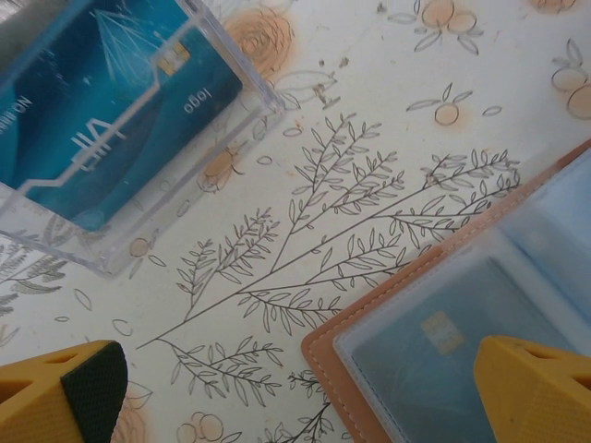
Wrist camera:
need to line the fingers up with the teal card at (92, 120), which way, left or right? The answer is left.
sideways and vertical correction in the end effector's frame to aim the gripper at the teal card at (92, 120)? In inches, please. It's 2.9 in to the left and 1.9 in up.
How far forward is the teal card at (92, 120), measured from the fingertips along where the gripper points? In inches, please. Around 2.4 in to go.
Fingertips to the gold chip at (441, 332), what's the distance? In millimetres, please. My estimate: 46 mm.
